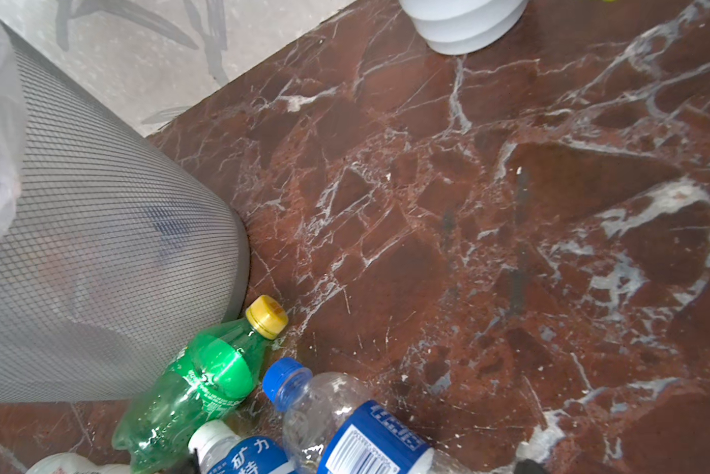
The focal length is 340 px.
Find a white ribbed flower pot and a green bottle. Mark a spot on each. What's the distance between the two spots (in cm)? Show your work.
White ribbed flower pot: at (463, 7), depth ~ 25.4 cm
Green bottle: at (209, 379), depth ~ 24.9 cm
Offset across the image ~ 31.6 cm
Depth offset = 25.4 - 24.9 = 0.5 cm
Total distance = sqrt(offset across the image**2 + depth offset**2) = sqrt(31.6**2 + 0.5**2) = 31.6 cm
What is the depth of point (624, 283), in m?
0.20
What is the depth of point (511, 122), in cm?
25.9
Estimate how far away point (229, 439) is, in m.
0.24
